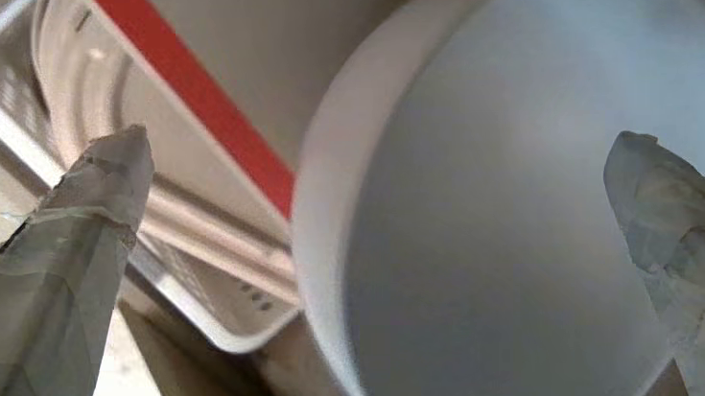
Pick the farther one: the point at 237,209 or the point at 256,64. point at 237,209
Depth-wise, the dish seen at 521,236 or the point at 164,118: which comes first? dish seen at 521,236
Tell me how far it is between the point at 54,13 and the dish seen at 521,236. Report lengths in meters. 0.188
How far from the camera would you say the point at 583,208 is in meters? 0.176
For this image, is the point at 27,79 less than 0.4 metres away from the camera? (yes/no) yes
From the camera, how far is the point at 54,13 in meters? 0.231
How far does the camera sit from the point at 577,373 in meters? 0.164
